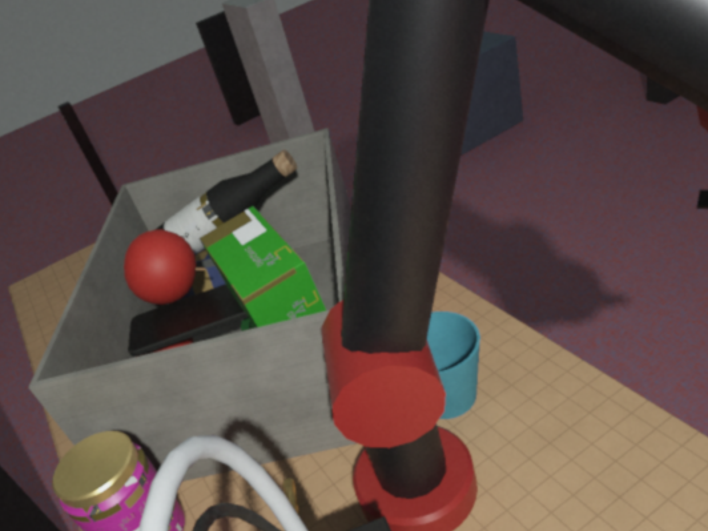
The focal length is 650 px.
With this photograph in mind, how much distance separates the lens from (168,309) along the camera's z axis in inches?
27.94

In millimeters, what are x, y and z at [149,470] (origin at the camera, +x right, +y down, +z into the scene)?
(-185, 185, 572)

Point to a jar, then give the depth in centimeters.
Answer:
[111,494], 53.3 centimeters

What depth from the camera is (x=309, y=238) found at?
3.189 feet

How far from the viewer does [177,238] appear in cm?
69.8

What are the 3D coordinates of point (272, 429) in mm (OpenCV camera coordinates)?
(-81, 162, 630)

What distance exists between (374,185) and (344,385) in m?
0.143

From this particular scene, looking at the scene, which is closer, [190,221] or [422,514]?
[422,514]

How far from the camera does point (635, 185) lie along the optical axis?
2.072 m

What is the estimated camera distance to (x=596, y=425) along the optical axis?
1.971ft

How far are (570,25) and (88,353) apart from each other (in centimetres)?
57.7

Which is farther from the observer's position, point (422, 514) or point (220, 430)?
point (220, 430)

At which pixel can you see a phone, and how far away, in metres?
(182, 320), 0.685 metres

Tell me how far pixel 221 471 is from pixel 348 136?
241.0cm

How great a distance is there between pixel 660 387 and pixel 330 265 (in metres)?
0.911

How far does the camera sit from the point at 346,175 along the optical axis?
8.636ft

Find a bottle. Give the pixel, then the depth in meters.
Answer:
[228, 200], 0.828 meters

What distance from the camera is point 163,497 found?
0.256 metres

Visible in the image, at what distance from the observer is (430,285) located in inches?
17.01

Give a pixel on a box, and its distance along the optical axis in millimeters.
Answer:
[262, 270], 588 millimeters
